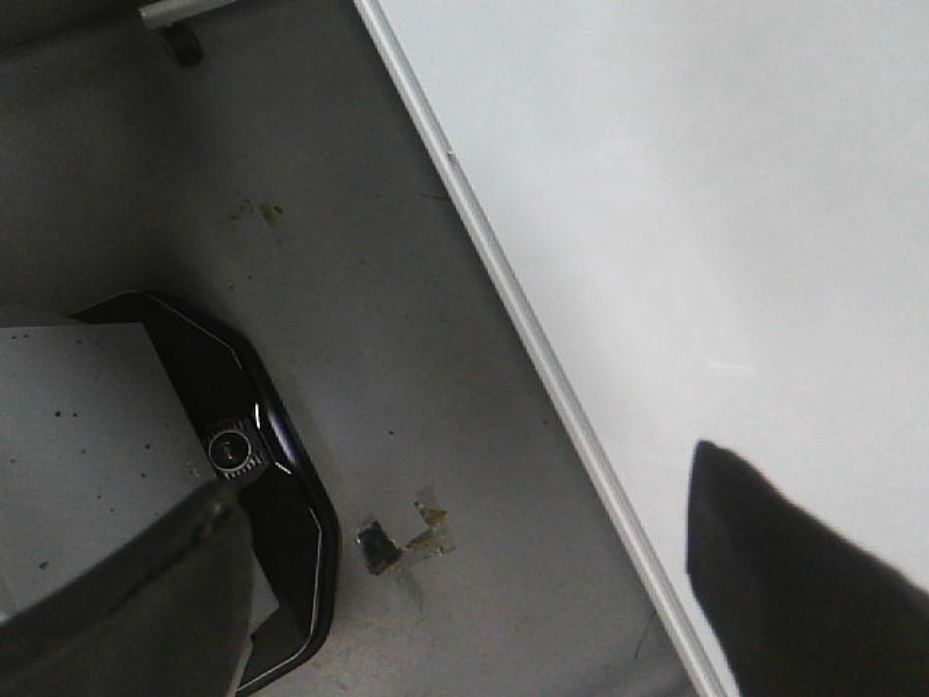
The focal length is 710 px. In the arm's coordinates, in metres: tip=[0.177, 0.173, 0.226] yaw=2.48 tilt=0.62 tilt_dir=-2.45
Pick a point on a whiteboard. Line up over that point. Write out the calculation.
Whiteboard: pixel (688, 182)
Going straight down, the gripper lands at: (374, 515)
Gap right in the image ≈ 0.129 m
Gap up in the image ≈ 0.149 m
Image right, in the arm's axes = (cos(yaw), sin(yaw)) = (cos(2.48), sin(2.48)) = (-0.789, 0.614)
Image up, in the arm's axes = (-sin(yaw), cos(yaw)) = (-0.614, -0.789)
Move = gap right × image right + gap up × image up = 0.129 × (-0.789, 0.614) + 0.149 × (-0.614, -0.789) = (-0.193, -0.038) m
New position = tip + move = (0.177, 0.173) + (-0.193, -0.038) = (-0.016, 0.135) m
Distance to move = √((-0.193)² + (-0.038)²) = 0.197 m
Lined up to begin with (within 0.02 m)? 0.197 ≥ 0.02, so no
